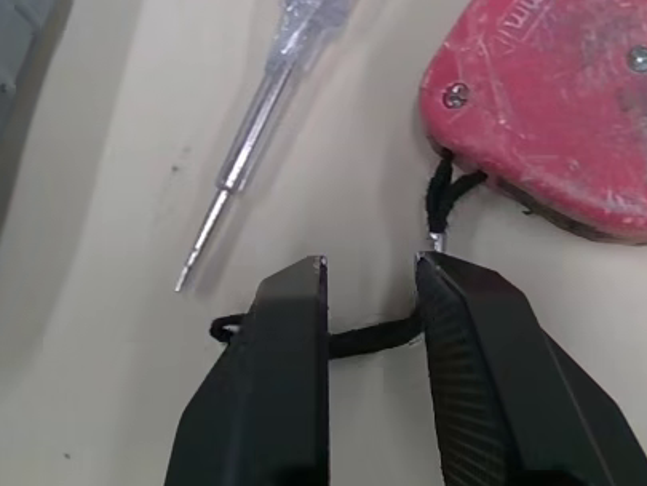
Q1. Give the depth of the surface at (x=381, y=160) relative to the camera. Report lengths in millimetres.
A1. About 117 mm.

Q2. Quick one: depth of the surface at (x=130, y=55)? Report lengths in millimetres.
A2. About 129 mm.

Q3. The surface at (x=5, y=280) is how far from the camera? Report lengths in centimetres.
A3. About 12.6 cm.

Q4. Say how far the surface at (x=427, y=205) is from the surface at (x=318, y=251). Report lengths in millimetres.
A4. About 21 mm.

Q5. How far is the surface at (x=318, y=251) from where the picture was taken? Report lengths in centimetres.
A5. About 11.6 cm.

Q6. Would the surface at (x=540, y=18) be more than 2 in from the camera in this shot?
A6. Yes.

